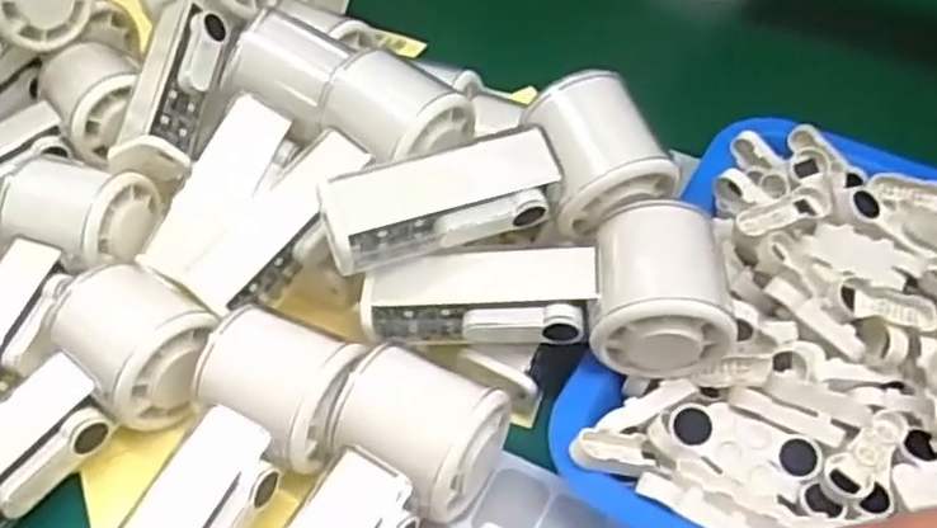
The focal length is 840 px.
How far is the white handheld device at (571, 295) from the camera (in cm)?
36.5
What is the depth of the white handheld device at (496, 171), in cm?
37.0
